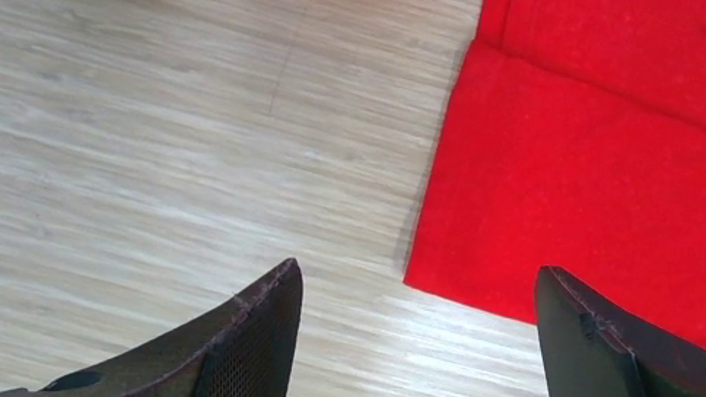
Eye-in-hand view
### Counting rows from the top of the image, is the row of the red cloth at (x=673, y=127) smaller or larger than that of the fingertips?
Smaller.

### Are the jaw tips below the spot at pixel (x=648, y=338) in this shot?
No.

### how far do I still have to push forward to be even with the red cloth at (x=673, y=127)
15.2 cm.

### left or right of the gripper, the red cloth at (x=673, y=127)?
Right.

